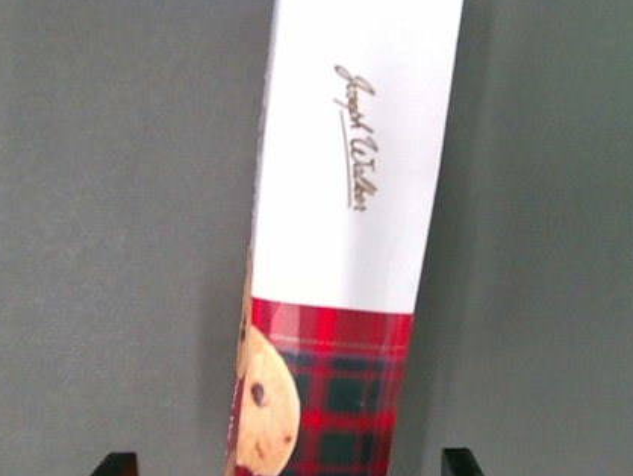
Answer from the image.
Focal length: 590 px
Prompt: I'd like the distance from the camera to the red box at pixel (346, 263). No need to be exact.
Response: It's roughly 5 inches from the lens.

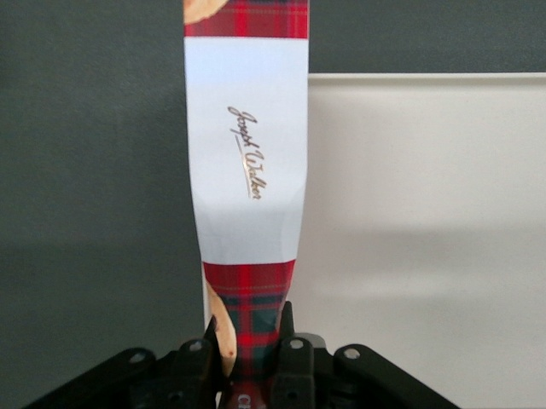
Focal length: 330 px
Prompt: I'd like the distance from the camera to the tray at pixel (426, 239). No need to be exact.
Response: It's roughly 9 inches from the lens.

